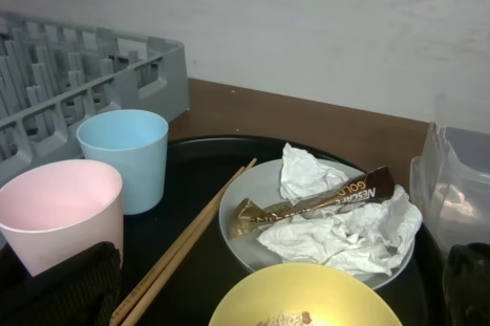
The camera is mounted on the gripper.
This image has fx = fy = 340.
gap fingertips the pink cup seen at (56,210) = 23.3 centimetres
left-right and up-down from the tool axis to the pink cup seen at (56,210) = 17.0 centimetres to the left / 8.5 centimetres down
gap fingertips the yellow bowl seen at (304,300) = 16.7 centimetres
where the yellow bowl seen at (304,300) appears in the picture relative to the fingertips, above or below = below
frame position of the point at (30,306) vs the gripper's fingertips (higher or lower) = lower
